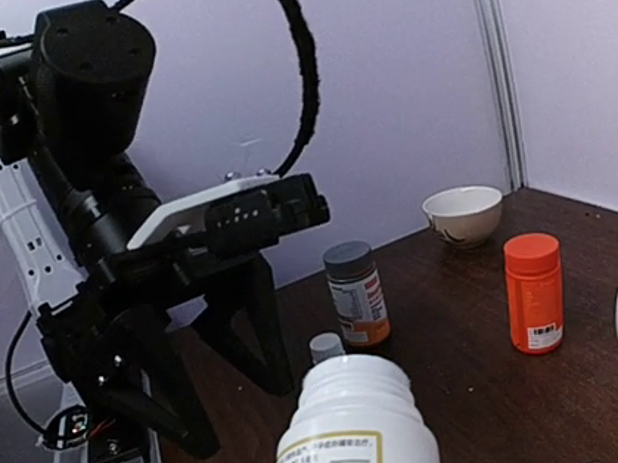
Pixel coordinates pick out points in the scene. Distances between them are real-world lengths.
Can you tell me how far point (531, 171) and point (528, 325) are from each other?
1.755ft

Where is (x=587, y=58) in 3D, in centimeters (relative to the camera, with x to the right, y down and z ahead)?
(42.4, -27.4, 65.6)

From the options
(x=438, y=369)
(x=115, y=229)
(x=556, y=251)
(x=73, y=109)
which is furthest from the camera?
(x=438, y=369)

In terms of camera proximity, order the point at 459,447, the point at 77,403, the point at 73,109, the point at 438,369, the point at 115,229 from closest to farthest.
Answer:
the point at 73,109 → the point at 115,229 → the point at 459,447 → the point at 438,369 → the point at 77,403

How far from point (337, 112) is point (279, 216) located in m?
0.595

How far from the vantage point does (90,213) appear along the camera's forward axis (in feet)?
0.823

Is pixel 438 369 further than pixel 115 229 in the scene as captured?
Yes

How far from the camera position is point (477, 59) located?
2.761 ft

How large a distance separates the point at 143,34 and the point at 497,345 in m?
0.420

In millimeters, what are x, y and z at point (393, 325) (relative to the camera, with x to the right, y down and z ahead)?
(97, 108, 564)

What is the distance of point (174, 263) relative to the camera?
244mm

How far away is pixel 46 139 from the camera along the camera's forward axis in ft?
0.753

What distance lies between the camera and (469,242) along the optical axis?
2.213ft

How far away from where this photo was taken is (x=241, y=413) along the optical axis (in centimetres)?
48.0

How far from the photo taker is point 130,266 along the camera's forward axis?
0.224 meters

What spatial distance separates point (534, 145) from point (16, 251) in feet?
2.720

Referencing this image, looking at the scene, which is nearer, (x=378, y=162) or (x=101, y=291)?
(x=101, y=291)

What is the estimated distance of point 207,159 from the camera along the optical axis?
2.359 ft

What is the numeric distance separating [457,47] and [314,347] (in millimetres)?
623

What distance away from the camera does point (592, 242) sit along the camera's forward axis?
0.602 meters

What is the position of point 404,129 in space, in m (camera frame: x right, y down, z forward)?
(0.159, -0.173, 0.818)

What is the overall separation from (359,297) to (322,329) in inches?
4.29

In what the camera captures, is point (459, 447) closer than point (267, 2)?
Yes
